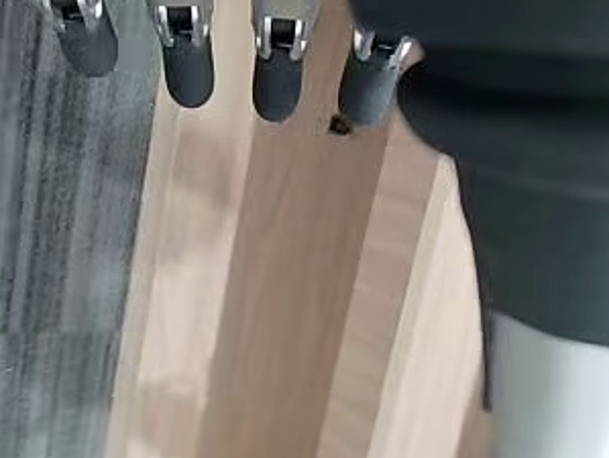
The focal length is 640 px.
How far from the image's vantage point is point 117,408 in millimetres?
784

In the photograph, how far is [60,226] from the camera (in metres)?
0.718

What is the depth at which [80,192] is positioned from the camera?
727 mm

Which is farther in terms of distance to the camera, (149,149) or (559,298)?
(149,149)

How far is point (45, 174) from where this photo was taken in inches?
27.34

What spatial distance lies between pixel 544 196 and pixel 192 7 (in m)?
0.109

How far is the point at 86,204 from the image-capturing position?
0.734 meters

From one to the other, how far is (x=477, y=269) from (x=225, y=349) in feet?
2.559

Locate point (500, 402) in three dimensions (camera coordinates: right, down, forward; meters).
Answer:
(0.024, 0.021, 0.080)

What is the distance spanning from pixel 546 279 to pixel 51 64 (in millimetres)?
702

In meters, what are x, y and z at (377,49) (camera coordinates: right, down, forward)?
(0.017, -0.044, 0.161)

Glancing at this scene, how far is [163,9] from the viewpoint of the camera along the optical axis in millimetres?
149

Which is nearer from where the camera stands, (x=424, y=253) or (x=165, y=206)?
(x=424, y=253)

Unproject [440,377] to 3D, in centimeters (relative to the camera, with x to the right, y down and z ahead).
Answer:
(10.3, 11.5, 49.7)

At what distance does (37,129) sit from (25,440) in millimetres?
383

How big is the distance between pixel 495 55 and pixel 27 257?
2.363 feet

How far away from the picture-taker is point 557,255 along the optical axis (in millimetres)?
66

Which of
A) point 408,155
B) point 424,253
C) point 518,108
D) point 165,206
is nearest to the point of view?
point 518,108

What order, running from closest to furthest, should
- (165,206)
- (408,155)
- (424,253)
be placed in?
(424,253), (165,206), (408,155)

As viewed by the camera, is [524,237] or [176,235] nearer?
[524,237]

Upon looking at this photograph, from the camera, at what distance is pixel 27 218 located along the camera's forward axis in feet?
2.265

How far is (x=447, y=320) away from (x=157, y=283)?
386 millimetres

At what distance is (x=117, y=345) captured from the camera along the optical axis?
79.8 centimetres
